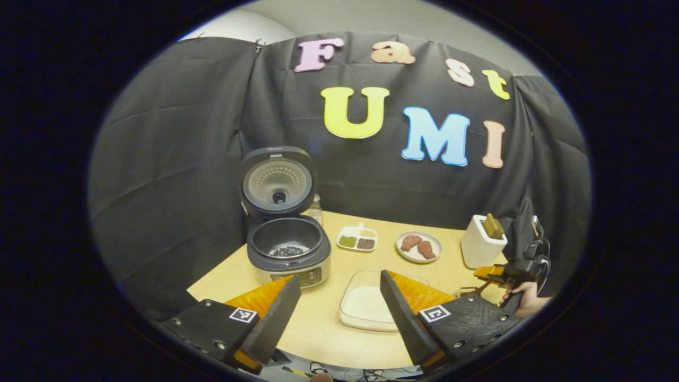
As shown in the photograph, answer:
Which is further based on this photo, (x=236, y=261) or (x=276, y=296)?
(x=236, y=261)

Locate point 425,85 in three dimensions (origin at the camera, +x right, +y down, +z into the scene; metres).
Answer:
(0.449, -0.673, 0.642)

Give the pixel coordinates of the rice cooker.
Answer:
(289, 254)

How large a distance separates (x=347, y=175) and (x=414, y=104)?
57.6 cm

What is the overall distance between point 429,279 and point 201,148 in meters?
1.255

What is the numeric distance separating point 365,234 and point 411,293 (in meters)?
0.674

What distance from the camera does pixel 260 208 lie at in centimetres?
51.1

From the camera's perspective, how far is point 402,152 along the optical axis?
2.656ft

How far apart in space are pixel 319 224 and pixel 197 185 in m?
0.732

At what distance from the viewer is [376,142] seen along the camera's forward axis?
32.08 inches

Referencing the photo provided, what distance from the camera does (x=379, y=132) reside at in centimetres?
79.7

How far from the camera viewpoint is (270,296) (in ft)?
0.311

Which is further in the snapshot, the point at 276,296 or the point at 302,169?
the point at 302,169

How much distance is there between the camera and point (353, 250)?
0.653 m

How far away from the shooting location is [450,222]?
882 mm

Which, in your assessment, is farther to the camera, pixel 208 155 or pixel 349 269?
pixel 208 155

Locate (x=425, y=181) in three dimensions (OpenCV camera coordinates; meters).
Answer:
(0.451, -0.090, 0.836)

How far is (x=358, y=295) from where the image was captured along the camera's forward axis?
41.0 cm
